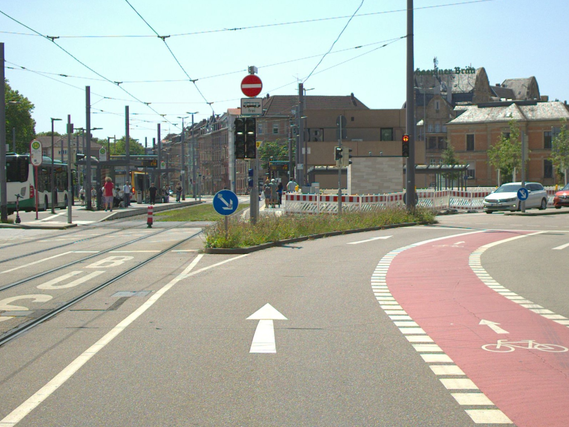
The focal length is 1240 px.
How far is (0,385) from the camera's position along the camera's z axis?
9.90m

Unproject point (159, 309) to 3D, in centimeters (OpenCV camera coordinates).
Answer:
(-161, 122, 1596)

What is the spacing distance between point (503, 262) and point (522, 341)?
1366 centimetres

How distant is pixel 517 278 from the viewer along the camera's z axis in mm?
22008

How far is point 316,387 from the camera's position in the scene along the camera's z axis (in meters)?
9.84

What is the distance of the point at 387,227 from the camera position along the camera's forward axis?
133 ft

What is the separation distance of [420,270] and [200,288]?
5.82 metres

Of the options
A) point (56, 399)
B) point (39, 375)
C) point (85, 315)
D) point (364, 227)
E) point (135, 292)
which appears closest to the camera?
point (56, 399)

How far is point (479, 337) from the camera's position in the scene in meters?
13.0

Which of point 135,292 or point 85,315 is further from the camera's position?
point 135,292

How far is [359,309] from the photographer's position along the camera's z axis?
15999 millimetres

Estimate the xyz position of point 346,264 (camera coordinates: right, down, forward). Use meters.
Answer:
(1.26, 1.02, 25.08)

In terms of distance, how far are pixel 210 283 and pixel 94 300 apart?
3.51m

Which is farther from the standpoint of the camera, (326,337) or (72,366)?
(326,337)

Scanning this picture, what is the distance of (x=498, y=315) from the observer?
15.3 metres

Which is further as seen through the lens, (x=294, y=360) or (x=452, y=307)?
(x=452, y=307)

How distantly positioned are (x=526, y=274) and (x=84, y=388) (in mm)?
14282

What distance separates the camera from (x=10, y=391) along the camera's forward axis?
9728mm

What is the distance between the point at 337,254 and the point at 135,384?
18025mm

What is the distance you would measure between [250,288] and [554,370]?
9152 mm

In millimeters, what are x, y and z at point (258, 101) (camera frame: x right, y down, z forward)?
(-680, -2930, 32586)

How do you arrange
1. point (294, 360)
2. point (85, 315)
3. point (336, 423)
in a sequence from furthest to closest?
point (85, 315) → point (294, 360) → point (336, 423)

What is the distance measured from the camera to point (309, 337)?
12982 mm
